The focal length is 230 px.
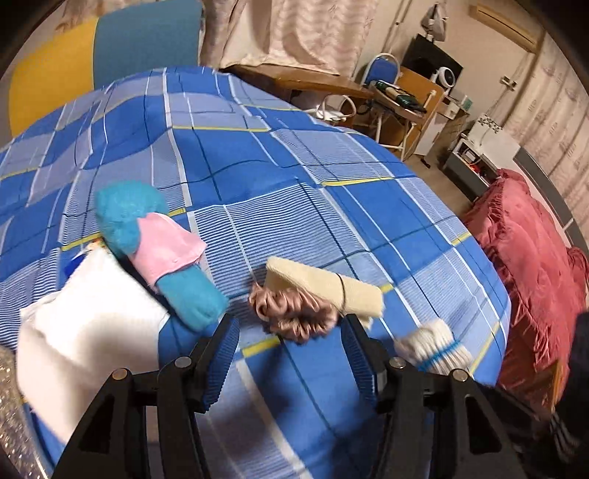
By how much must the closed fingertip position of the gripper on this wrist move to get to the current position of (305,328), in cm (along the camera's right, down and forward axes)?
(1.3, 2.0, 3.6)

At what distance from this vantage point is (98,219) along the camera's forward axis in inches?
5.24

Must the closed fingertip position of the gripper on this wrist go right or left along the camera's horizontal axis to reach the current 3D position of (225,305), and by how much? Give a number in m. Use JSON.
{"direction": "left", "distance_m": 0.049}

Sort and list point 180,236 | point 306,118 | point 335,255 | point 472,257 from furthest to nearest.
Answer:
point 306,118 > point 472,257 > point 335,255 > point 180,236

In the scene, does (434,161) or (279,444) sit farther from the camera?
(434,161)

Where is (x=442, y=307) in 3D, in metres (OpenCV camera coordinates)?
(0.186, 0.060, 0.224)

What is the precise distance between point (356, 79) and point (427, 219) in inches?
60.74

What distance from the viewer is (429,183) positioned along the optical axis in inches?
61.14

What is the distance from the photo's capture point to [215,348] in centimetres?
8.6

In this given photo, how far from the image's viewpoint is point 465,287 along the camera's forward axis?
0.252 meters

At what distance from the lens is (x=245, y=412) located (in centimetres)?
13.4

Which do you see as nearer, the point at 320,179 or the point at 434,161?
the point at 320,179

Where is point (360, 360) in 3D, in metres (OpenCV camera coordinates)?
(0.030, 0.043, 0.085)

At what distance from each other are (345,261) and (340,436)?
16.5cm

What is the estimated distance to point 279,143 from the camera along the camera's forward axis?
0.328 m

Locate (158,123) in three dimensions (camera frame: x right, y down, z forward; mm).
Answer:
(-200, -205, 259)

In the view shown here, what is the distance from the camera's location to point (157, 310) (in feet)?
0.505

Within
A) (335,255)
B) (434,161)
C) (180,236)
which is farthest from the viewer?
(434,161)

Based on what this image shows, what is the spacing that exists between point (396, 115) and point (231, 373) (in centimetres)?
184.5

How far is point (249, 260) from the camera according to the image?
208 millimetres

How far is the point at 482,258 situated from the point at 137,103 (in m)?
0.687

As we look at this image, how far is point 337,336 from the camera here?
0.601 ft

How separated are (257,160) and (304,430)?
11.48 inches

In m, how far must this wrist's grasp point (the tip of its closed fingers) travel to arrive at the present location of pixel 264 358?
0.057

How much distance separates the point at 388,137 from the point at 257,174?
1.746 metres

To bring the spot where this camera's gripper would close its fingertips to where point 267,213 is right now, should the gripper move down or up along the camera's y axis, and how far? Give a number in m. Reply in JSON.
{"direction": "up", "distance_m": 0.081}

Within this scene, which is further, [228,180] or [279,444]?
[228,180]
